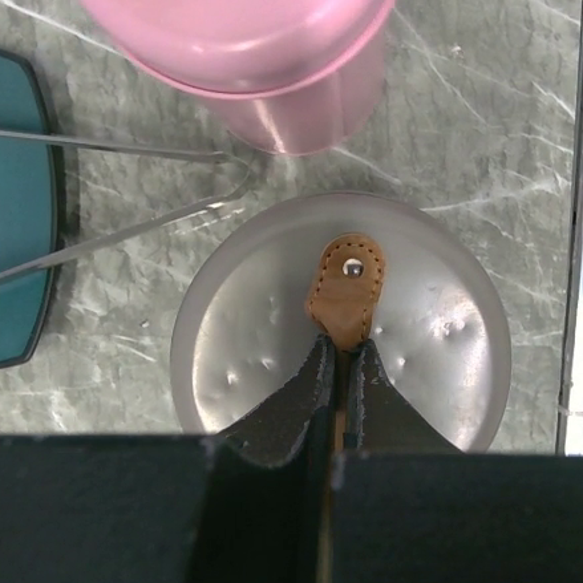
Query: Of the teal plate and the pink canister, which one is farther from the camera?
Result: The teal plate.
